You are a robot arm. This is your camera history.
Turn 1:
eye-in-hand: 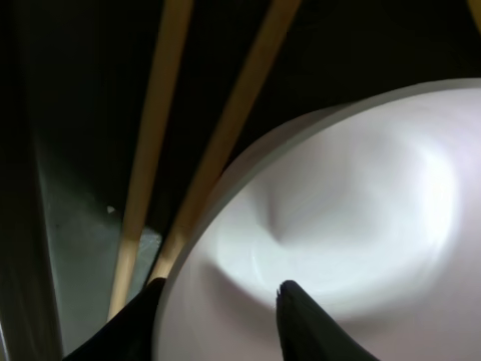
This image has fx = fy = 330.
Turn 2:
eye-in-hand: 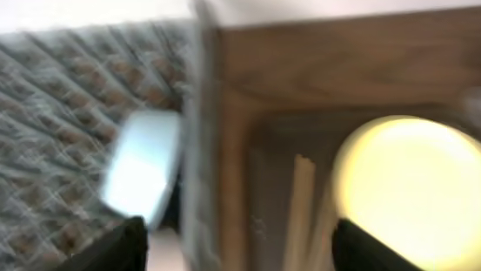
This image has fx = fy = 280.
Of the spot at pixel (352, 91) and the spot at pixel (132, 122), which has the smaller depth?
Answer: the spot at pixel (132, 122)
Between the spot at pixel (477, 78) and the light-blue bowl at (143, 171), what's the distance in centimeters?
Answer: 42.2 cm
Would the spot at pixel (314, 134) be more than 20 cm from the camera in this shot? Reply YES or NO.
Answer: YES
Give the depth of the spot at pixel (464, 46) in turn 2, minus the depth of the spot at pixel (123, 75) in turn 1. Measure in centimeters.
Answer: 28.9 cm
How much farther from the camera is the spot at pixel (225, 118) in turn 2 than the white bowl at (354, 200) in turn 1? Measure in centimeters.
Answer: 27.1 cm
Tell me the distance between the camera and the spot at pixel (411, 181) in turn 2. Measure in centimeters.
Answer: 33.1 cm
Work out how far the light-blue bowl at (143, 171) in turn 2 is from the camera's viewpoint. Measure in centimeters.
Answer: 24.0 cm
